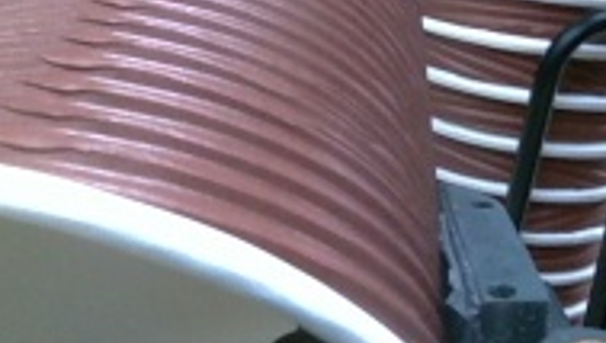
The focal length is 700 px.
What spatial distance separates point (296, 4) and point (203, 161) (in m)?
0.033

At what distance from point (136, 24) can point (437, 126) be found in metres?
0.139

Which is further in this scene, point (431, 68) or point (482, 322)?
point (431, 68)

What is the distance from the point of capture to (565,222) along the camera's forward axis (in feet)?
0.670

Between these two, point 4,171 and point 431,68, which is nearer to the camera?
point 4,171

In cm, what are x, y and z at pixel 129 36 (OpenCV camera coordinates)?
(-1.8, -1.4, 7.6)

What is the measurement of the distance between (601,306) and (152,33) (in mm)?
144

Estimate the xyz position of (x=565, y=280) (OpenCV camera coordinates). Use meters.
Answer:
(0.083, 0.034, 0.211)

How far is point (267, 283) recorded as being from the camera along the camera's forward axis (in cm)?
6.1

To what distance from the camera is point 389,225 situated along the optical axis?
76 mm

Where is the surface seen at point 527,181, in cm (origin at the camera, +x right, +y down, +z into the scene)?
(6.3, 0.3, 19.0)

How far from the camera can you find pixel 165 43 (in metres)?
0.076

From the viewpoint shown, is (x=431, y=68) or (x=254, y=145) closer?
(x=254, y=145)

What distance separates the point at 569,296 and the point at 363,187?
163mm

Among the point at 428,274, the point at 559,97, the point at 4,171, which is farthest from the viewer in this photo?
the point at 559,97

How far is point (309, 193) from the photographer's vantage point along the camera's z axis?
0.070 m

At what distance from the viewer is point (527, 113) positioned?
184 mm

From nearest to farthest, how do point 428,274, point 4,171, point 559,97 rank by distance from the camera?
1. point 4,171
2. point 428,274
3. point 559,97

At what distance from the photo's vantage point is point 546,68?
17.7cm

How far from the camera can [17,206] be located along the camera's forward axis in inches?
2.24

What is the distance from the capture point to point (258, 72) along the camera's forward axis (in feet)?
0.255

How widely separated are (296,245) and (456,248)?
32 millimetres
